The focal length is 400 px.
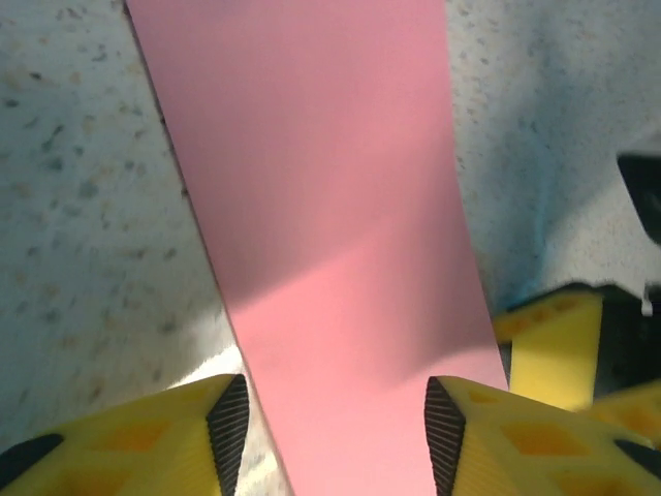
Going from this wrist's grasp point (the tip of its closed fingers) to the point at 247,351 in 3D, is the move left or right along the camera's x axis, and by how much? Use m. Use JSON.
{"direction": "left", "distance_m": 0.024}

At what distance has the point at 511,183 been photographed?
7.05 inches

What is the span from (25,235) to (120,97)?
31 mm

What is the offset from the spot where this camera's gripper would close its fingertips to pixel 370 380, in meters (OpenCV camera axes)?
(0.013, 0.014, 0.051)

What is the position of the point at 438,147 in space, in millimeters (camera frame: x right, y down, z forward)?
(38, -35, 142)

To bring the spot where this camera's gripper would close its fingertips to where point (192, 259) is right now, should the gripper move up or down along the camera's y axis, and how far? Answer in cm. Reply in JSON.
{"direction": "up", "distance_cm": 3.1}

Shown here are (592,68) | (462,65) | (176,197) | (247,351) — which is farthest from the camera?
(592,68)

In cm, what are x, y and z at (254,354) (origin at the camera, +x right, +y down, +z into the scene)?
(-2.1, 3.0, 11.1)

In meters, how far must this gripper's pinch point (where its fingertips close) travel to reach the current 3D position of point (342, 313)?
0.04

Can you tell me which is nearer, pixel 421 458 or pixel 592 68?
pixel 421 458

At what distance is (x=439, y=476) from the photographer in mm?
89

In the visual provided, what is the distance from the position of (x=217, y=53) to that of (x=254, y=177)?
2.9cm

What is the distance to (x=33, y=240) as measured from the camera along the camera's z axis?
7.4 centimetres

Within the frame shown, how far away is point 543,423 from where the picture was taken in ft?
0.23

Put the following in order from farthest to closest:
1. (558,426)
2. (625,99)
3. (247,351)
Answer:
(625,99) > (247,351) > (558,426)

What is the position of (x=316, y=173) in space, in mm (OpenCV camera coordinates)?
(-4, -21, 112)

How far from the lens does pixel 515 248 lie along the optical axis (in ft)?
0.64

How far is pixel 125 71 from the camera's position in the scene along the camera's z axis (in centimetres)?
7.8

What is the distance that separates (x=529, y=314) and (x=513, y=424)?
0.401 feet

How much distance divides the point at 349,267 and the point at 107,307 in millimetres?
68

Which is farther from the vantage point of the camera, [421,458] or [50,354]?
[421,458]

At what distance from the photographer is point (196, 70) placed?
86 mm

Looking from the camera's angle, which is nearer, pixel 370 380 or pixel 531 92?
pixel 370 380

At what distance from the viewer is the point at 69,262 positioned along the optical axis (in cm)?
7.9

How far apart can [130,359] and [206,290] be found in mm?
22

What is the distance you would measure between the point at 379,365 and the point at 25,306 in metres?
0.11

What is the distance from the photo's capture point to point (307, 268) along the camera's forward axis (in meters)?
0.12
